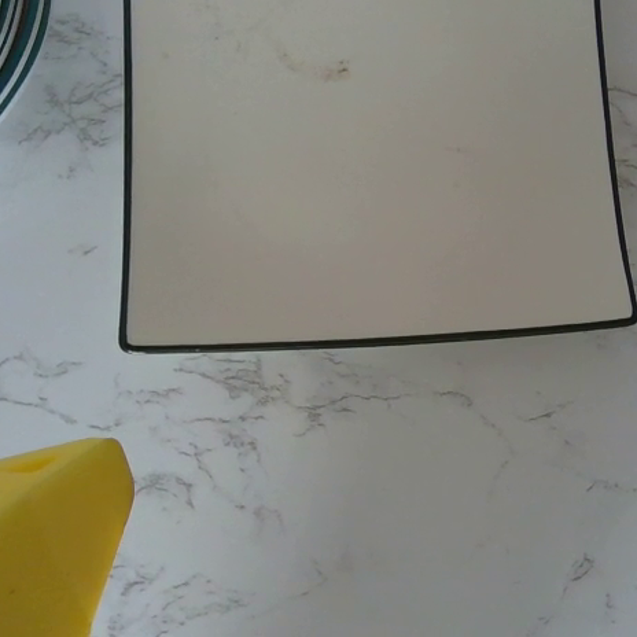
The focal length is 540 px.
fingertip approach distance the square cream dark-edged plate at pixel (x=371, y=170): 0.18 metres
